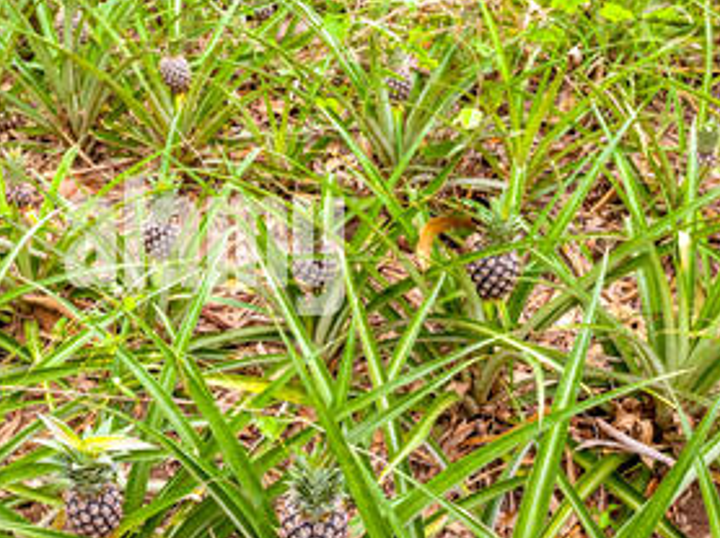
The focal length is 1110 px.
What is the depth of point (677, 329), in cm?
217.2
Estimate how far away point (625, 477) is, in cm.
218.9
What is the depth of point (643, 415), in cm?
225.6
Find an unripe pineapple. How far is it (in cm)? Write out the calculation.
Position in the image: (89, 477)
Opposite edges: (66, 425), (102, 536)
Apparent size = √((102 - 66)² + (536 - 425)²) = 117 px
True size ≈ 19.2 cm
Depth = focal length · true size / apparent size = 1110 · 19.2 / 117 = 182.2 cm
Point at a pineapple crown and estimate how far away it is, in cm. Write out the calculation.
Position in the image: (89, 453)
Opposite edges: (42, 443), (146, 448)
Apparent size = √((146 - 42)² + (448 - 443)²) = 104 px
True size ≈ 16.8 cm
Depth = focal length · true size / apparent size = 1110 · 16.8 / 104 = 179.3 cm
